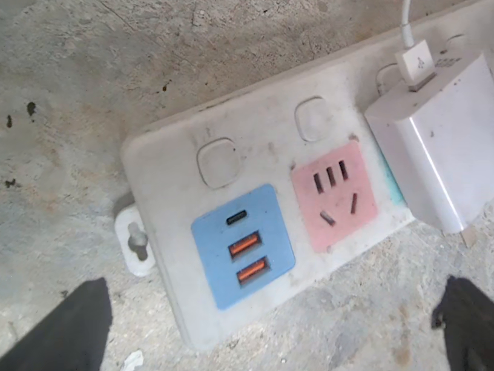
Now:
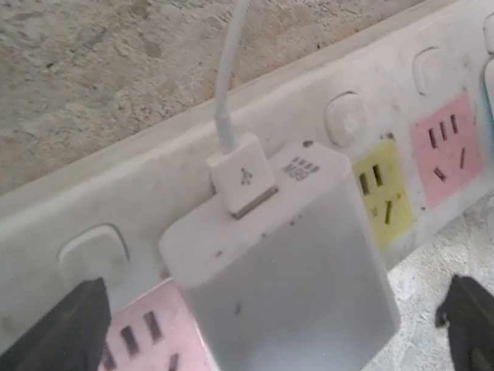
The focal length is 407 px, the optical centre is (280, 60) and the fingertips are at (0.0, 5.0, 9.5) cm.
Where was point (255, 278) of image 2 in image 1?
[439, 117]
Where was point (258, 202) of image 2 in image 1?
[426, 81]
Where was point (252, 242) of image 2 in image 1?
[435, 95]
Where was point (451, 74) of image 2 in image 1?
out of view
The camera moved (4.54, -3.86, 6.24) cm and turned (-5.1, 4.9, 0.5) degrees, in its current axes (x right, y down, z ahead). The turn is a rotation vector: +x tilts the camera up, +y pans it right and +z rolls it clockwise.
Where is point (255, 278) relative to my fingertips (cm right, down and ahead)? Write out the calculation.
In image 1: (439, 117)
Lens distortion: small
Corrected for the turn = (439, 117) rotated by (5.1, -4.9, -0.5) degrees = (399, 78)
Parallax in y = 78 - 278 = -200 px
Pixels from centre = 78 - 60 = 18 px
Depth = (focal length × move down - pixels from centre × move ahead) / parallax = (407 × (-3.86) - 18 × 6.24) / (-200) = (-1571.02 - 112.32) / (-200) = -1683.34 / (-200) = 8.4 cm
Right of the camera ≈ -0.5 cm
Down from the camera ≈ 4.2 cm
Offset = (right, down, depth) - fingertips = (-0.5, 4.2, 8.4) - (0.0, 5.0, 9.5) = (-0.5, -0.8, -1.1) cm
Between the fingers? maybe
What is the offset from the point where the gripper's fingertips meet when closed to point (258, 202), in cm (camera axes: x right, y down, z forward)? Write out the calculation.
In image 1: (426, 81)
Lens distortion: small
Corrected for the turn = (426, 81) rotated by (5.1, -4.9, -0.5) degrees = (388, 44)
Parallax in y = 44 - 202 = -158 px
Pixels from centre = 44 - 60 = -16 px
Depth = (focal length × move down - pixels from centre × move ahead) / parallax = (407 × (-3.86) - (-16) × 6.24) / (-158) = (-1571.02 - (-99.84)) / (-158) = -1471.18 / (-158) = 9.3 cm
Right of the camera ≈ -0.5 cm
Down from the camera ≈ 3.0 cm
Offset = (right, down, depth) - fingertips = (-0.5, 3.0, 9.3) - (0.0, 5.0, 9.5) = (-0.5, -2.0, -0.2) cm
Between the fingers? no
